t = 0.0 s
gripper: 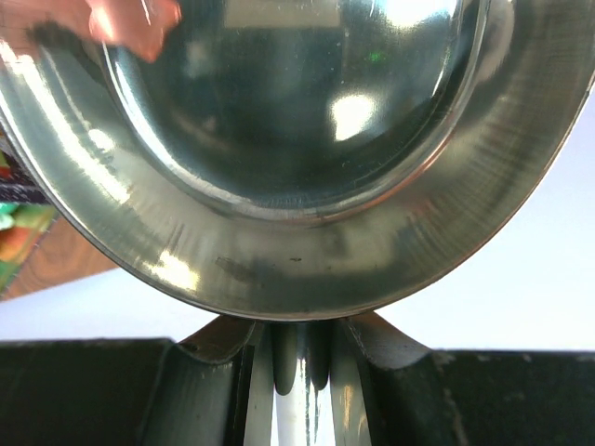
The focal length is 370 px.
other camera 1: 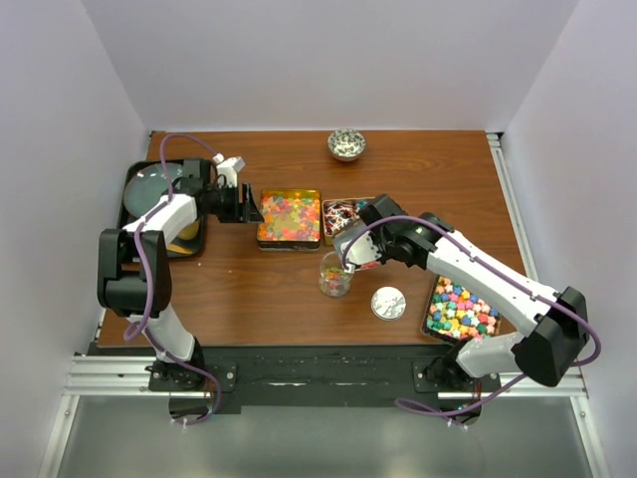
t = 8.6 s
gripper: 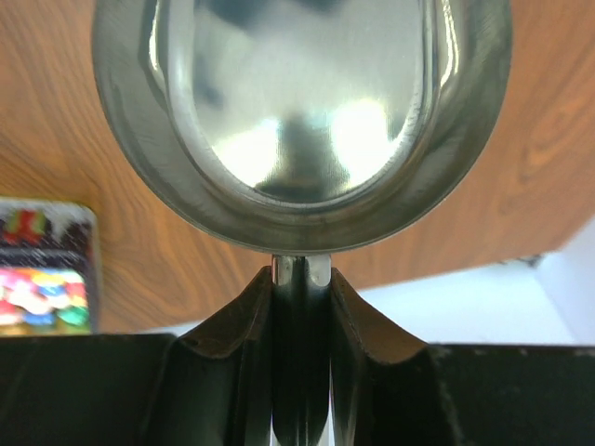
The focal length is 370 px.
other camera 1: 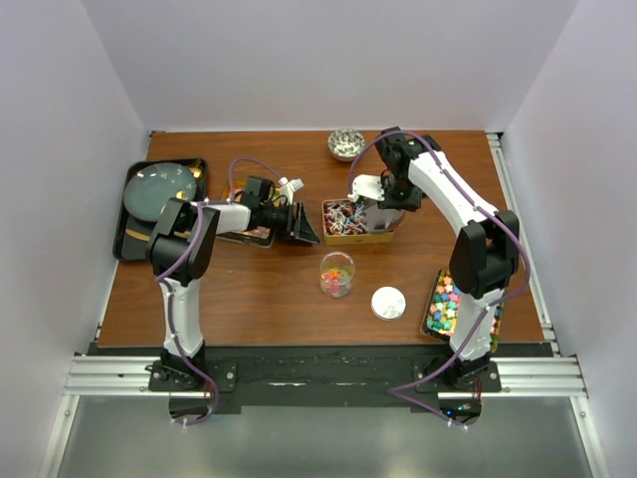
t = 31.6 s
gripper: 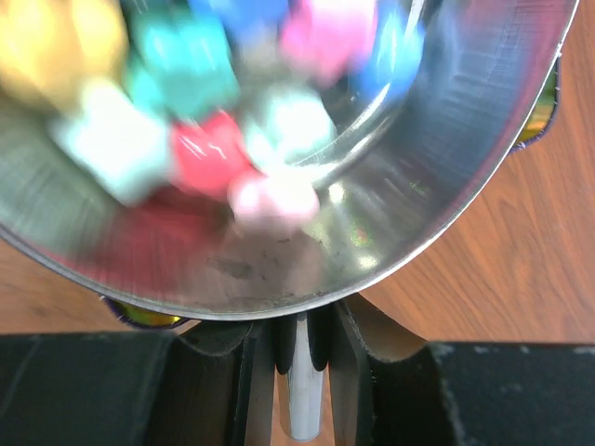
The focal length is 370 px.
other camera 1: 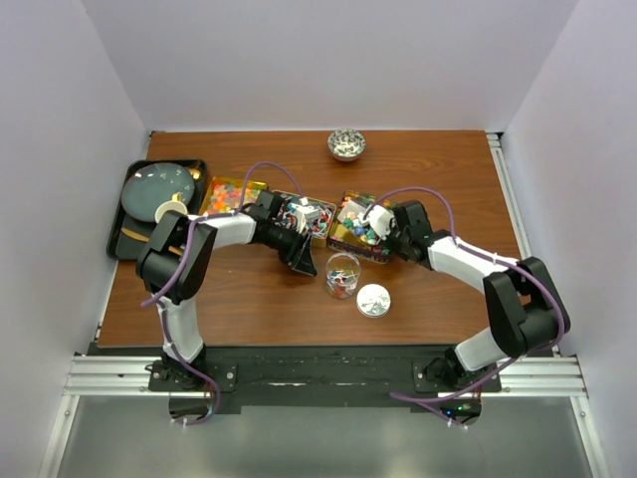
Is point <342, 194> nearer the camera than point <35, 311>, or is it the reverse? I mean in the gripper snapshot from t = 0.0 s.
Point <342, 194> is in front.
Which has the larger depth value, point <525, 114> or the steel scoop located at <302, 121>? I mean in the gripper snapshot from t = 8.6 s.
It's point <525, 114>.
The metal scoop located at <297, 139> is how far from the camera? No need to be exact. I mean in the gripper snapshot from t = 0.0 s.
Depth: 11 cm.
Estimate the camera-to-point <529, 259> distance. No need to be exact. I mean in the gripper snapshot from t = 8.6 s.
I'd estimate 58 cm.
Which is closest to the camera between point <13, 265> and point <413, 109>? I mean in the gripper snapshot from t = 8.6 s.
Point <413, 109>, by the look of it.
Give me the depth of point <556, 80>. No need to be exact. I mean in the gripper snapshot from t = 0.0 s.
It's 9 cm away.
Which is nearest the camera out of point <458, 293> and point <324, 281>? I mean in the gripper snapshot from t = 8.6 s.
It's point <324, 281>.
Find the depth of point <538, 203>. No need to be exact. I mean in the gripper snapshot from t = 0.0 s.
Roughly 50 cm.
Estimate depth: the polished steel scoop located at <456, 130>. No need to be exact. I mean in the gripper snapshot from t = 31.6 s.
It's about 11 cm away.
